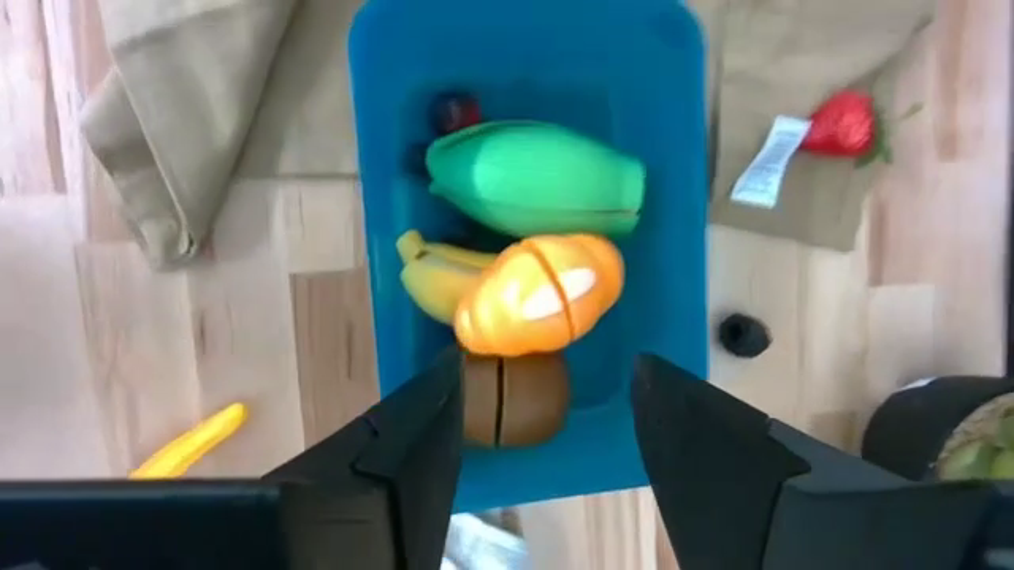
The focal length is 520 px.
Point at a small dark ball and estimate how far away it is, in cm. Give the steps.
Position in the image: (745, 338)
Edges: (720, 324), (767, 348)
Size in pixels = sqrt((767 - 720)^2 + (348 - 324)^2) = 53 px
Physical size ≈ 2.6 cm
Distance from the camera = focal length * physical size / size in pixels = 520 * 2.6 / 53 = 25.5 cm
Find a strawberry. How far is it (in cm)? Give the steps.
Position in the image: (846, 129)
Edges: (845, 155), (848, 90)
Size in pixels = sqrt((848 - 845)^2 + (155 - 90)^2) = 65 px
Physical size ≈ 3.1 cm
Distance from the camera = focal length * physical size / size in pixels = 520 * 3.1 / 65 = 24.8 cm
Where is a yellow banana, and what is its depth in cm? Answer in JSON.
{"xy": [178, 456], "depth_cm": 22.3}
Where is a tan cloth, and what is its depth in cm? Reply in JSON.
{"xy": [219, 105], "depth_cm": 21.4}
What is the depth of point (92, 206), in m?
0.221
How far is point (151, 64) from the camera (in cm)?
20.5
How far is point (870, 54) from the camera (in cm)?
26.3
